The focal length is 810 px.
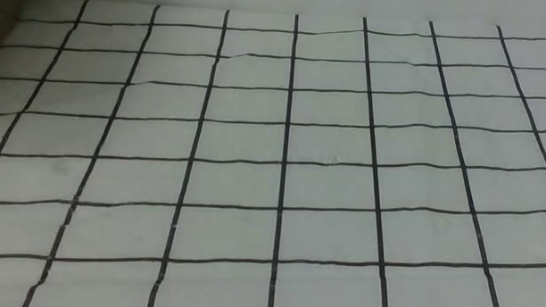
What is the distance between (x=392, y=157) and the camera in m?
0.430

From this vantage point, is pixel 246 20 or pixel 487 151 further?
pixel 246 20

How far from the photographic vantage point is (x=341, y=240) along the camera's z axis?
1.221 feet

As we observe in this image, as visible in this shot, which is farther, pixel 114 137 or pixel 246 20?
pixel 246 20

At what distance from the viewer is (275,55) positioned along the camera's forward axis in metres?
0.532

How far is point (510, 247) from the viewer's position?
36.6 cm

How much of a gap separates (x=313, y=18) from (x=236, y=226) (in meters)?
0.237

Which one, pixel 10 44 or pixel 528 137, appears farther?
pixel 10 44

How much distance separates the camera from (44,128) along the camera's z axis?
0.455 m

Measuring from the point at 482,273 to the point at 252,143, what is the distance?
15.2cm

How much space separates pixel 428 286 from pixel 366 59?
0.715ft

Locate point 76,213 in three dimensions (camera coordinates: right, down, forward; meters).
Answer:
(-0.090, 0.028, 0.392)

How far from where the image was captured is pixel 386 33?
0.557 m

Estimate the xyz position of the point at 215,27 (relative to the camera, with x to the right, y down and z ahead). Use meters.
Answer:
(-0.038, -0.085, 0.563)

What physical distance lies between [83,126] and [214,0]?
0.556 feet

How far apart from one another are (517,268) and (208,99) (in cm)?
21.5

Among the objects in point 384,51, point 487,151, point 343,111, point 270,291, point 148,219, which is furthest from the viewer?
point 384,51

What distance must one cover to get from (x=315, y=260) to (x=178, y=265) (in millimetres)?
59

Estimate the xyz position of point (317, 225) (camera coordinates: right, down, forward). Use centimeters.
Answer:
(2.1, 3.4, 38.2)

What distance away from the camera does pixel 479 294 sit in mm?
341

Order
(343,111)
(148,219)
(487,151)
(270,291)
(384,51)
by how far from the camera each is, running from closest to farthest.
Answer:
1. (270,291)
2. (148,219)
3. (487,151)
4. (343,111)
5. (384,51)

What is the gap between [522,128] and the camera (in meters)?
0.456

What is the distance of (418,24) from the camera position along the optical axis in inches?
22.42
